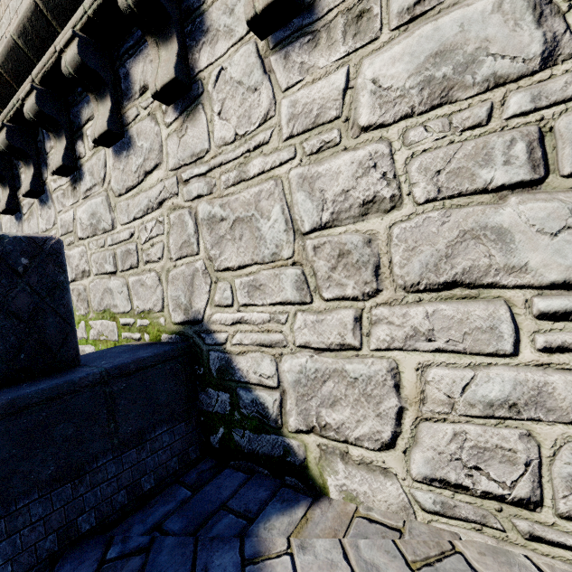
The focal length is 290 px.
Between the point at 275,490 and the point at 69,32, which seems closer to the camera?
the point at 275,490

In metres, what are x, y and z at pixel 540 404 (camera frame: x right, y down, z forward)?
(1.17, 0.54, 1.32)

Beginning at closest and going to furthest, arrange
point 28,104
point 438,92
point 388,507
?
1. point 438,92
2. point 388,507
3. point 28,104

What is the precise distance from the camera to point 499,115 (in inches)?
51.7

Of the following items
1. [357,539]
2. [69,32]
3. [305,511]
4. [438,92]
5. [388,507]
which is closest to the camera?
[438,92]

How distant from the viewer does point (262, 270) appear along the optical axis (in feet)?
6.87

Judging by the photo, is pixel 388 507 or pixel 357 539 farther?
pixel 388 507

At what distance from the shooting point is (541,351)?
4.28 ft

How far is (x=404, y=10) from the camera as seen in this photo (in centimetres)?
148

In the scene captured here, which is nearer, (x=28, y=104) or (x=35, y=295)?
(x=35, y=295)

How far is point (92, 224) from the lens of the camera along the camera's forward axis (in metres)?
3.32

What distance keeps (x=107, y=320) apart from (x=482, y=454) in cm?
360

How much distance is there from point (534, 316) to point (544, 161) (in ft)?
2.22

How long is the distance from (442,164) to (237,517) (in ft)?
7.87

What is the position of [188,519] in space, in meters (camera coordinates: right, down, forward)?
(-0.65, 1.54, 1.90)

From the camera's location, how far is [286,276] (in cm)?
199

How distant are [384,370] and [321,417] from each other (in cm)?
58

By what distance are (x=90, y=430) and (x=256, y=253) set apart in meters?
1.59

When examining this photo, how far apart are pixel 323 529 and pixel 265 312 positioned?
1370 mm

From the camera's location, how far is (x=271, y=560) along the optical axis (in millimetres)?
1534

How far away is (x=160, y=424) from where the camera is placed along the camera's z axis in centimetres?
233

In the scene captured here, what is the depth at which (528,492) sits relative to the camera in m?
1.38

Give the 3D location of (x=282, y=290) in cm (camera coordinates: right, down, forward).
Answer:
(-3, 3, 202)
